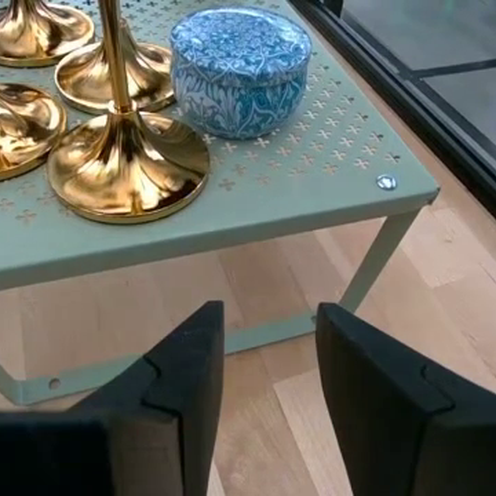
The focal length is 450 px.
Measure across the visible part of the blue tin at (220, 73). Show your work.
Actual span ≈ 5.9 cm
Endpoints: (171, 73), (306, 73)
Span in pixels = 306 − 171 = 135 px
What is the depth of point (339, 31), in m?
0.55
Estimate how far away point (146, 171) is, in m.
0.17
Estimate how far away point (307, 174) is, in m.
0.20
